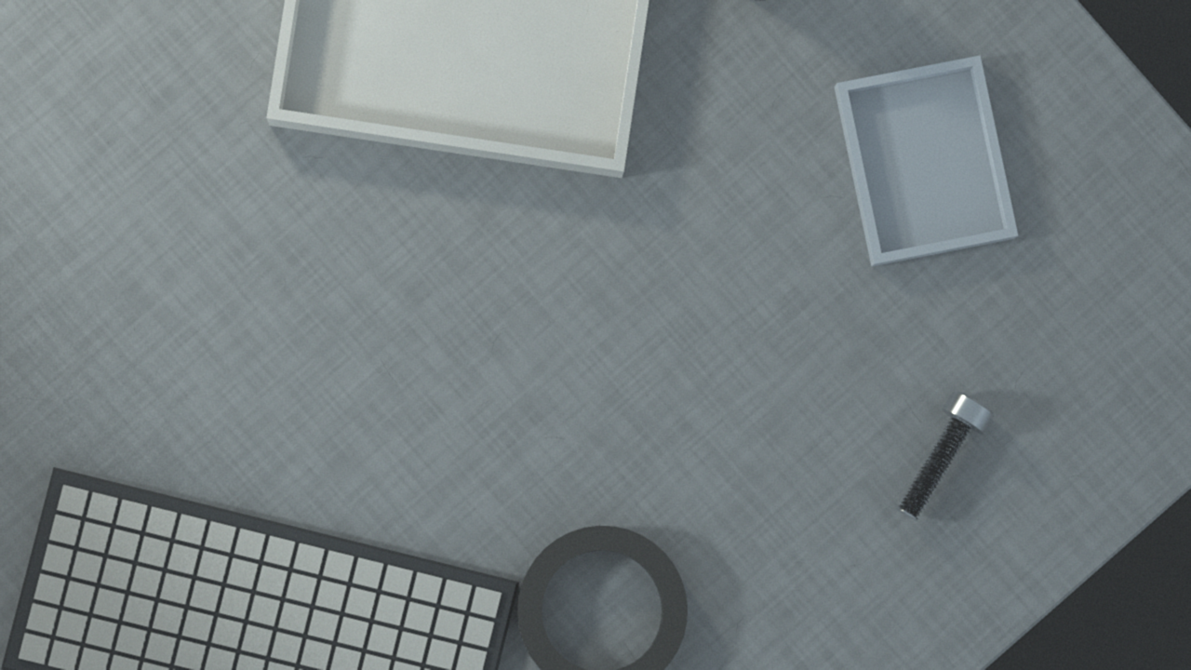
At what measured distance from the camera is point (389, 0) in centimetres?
224.3

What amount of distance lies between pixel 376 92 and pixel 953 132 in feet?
1.212

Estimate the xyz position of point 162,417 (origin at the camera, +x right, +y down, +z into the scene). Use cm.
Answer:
(-27.4, 5.2, 221.9)

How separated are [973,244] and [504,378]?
12.18 inches

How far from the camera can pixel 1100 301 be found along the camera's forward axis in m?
2.244

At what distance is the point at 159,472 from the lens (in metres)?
2.216

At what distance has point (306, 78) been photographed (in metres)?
2.237

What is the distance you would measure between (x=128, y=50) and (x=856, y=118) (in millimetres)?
466

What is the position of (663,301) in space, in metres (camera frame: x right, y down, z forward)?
(0.044, -0.022, 2.235)

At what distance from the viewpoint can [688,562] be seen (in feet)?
7.287

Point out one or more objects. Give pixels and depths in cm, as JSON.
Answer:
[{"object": "tray", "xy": [926, 161], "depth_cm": 224.5}]

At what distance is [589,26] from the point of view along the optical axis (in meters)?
2.246

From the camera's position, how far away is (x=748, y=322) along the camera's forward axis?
7.335ft

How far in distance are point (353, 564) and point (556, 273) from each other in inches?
8.88

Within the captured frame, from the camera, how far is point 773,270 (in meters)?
2.239
